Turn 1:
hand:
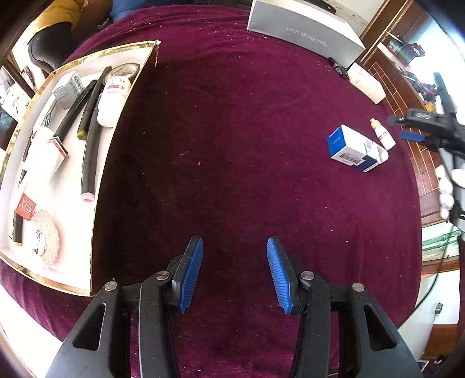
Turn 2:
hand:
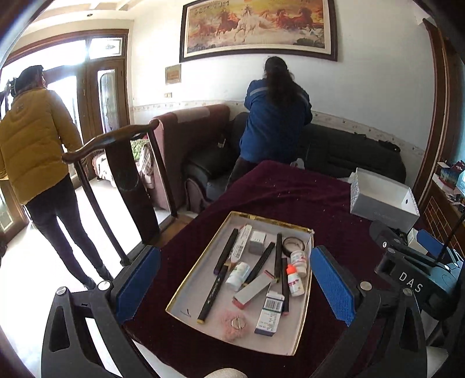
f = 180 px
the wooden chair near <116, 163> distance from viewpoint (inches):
21
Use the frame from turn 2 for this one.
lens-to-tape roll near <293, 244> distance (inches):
16
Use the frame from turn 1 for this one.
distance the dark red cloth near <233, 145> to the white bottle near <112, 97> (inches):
6
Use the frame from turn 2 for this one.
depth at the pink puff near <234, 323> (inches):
10
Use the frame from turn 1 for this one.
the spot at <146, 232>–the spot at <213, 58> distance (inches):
10
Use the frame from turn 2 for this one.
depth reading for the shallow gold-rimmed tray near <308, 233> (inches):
18
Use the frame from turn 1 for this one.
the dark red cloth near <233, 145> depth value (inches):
7
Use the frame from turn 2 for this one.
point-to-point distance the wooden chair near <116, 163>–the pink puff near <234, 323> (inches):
23
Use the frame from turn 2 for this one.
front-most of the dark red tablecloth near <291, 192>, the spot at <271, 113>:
dark red tablecloth near <291, 192>
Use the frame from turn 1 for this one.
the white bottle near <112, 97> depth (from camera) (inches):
5
